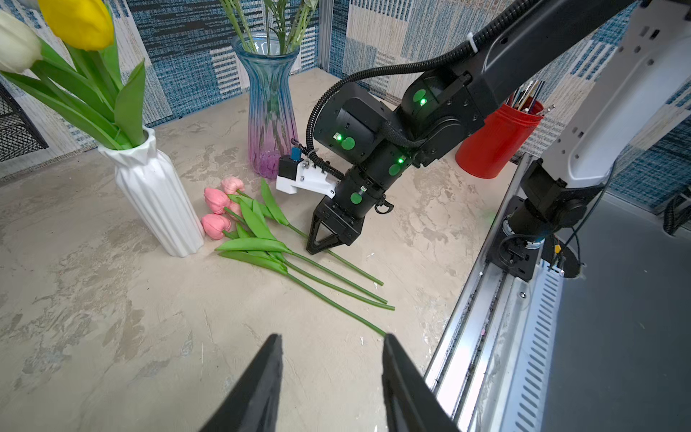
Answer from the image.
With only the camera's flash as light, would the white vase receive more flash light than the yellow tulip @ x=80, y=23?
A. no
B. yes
A. no
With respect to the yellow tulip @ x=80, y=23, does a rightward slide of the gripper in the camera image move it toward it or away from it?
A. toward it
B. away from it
B. away from it
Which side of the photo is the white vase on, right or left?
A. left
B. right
A. left
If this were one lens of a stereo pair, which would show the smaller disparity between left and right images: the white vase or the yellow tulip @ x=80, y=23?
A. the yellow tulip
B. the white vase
B. the white vase
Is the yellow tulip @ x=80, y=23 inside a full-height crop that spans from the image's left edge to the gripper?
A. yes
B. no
A. yes
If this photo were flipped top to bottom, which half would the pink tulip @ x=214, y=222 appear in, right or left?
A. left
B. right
A. left
